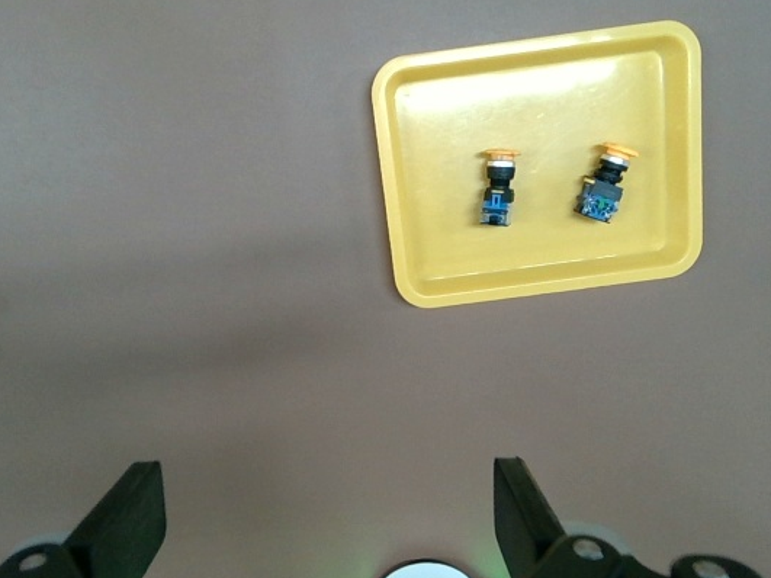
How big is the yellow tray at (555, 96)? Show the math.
Physical size ≈ 33.2 cm
Edges: (384, 185), (699, 144)
Apparent size = sqrt((699 - 384)^2 + (185 - 144)^2) = 318 px
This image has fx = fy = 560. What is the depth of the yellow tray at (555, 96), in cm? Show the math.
Depth = focal length * physical size / apparent size = 560 * 33.2 / 318 = 58.5 cm
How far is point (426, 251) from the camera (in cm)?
62.9
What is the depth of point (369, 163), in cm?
60.7
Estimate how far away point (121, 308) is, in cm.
64.4
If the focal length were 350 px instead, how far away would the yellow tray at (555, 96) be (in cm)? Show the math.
Depth = focal length * physical size / apparent size = 350 * 33.2 / 318 = 36.5 cm
